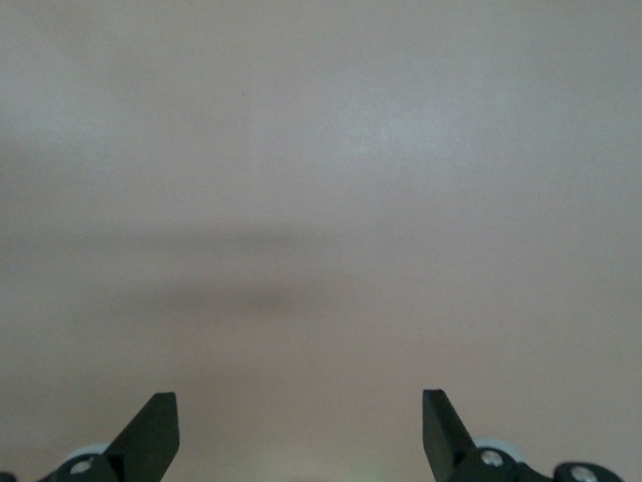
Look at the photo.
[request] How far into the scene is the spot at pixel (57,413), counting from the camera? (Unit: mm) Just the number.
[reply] 713
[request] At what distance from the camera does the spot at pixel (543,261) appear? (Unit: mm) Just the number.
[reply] 650
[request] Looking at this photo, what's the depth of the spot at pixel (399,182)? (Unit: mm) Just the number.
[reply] 635
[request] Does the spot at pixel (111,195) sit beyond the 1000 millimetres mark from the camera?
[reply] No
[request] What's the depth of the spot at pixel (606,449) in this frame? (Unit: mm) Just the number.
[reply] 700
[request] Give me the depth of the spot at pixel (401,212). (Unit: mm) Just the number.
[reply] 644
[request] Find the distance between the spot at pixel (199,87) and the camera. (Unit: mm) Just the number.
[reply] 616
